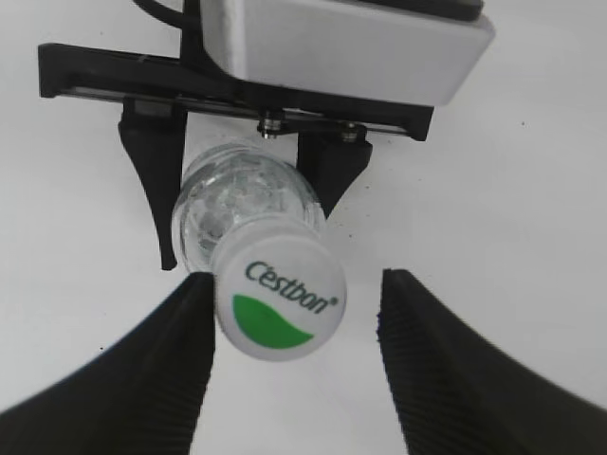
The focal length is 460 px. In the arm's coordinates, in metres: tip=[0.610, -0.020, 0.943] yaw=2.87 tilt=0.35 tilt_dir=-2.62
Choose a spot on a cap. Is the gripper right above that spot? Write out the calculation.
Cap: at (282, 299)
Where the gripper would land: (301, 307)
Gap right in the image ≈ -0.009 m
Gap up in the image ≈ 0.011 m
Image right, in the arm's axes = (cos(yaw), sin(yaw)) = (cos(2.87), sin(2.87)) = (-0.963, 0.268)
Image up, in the arm's axes = (-sin(yaw), cos(yaw)) = (-0.268, -0.963)
Move = gap right × image right + gap up × image up = -0.009 × (-0.963, 0.268) + 0.011 × (-0.268, -0.963) = (0.006, -0.013) m
Target = tip + move = (0.610, -0.020) + (0.006, -0.013) = (0.616, -0.033) m
Distance to move = √(0.006² + (-0.013)²) = 0.014 m
Lined up (within 0.02 m)? 0.014 < 0.02, so yes
